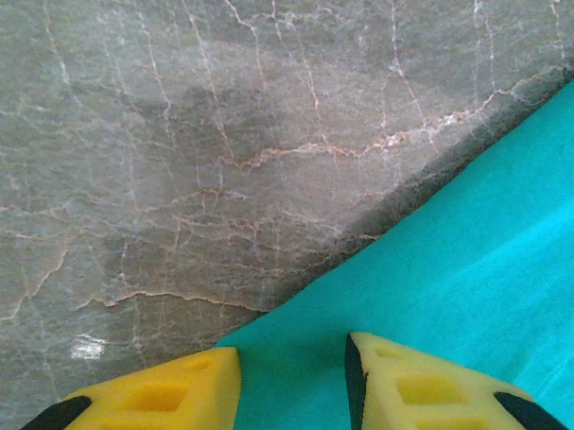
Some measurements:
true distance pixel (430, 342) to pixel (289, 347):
4 centimeters
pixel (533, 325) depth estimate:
11 centimeters
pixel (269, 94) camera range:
8 centimeters
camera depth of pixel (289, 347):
9 centimeters
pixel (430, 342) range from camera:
10 centimeters
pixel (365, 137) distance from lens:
9 centimeters
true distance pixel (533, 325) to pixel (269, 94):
10 centimeters
